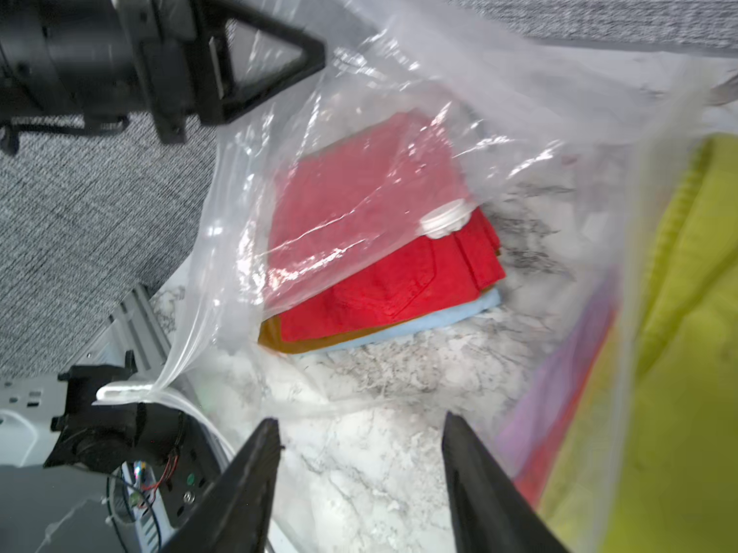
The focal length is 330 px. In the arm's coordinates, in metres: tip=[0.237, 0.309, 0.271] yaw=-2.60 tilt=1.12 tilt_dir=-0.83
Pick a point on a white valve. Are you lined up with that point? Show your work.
White valve: pixel (445, 221)
Going straight down, the gripper lands at: (477, 482)
Offset right in the image ≈ 0.025 m (measured in the arm's xy plane; from this camera angle, the point appears left of the landing spot)
Offset up in the image ≈ 0.144 m
Image right, in the arm's axes = (cos(yaw), sin(yaw)) = (cos(-2.60), sin(-2.60)) = (-0.857, -0.516)
Image up, in the arm's axes = (-sin(yaw), cos(yaw)) = (0.516, -0.857)
Move = offset right × image right + offset up × image up = 0.025 × (-0.857, -0.516) + 0.144 × (0.516, -0.857) = (0.053, -0.136) m
Target = tip + move = (0.237, 0.309) + (0.053, -0.136) = (0.290, 0.173) m
Length of the move = √(0.053² + (-0.136)²) = 0.146 m
Lined up (within 0.02 m)? 0.146 ≥ 0.02, so no
